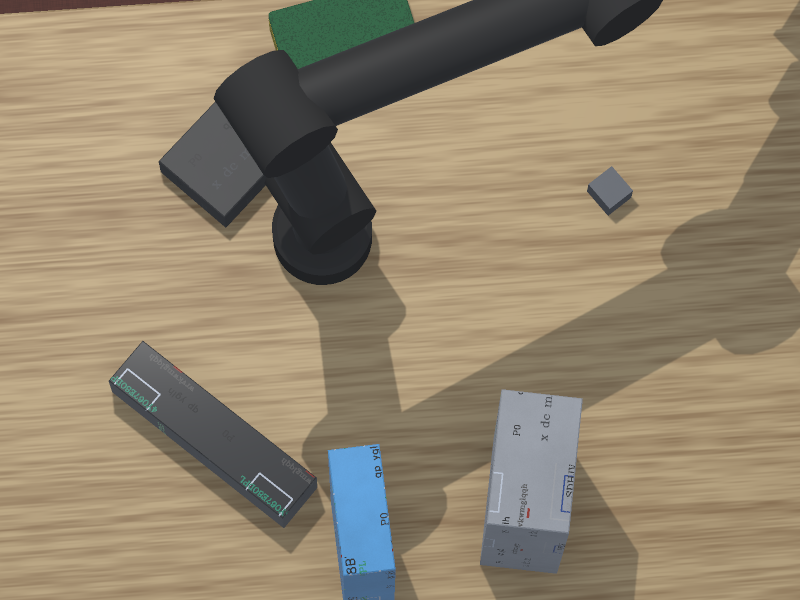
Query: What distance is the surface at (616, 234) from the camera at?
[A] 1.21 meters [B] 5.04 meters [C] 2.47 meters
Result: C
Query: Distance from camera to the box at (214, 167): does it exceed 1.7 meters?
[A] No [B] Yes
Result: B
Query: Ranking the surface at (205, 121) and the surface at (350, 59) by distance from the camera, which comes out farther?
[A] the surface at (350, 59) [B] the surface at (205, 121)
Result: B
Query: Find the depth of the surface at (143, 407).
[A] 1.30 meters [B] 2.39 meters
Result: B
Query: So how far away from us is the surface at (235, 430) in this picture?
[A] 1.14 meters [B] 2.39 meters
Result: B
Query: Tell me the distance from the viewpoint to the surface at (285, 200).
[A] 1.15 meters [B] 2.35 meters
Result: B
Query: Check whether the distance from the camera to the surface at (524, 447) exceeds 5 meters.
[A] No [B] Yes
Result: A
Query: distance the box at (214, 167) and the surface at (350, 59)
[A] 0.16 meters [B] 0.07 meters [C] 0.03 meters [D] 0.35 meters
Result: D
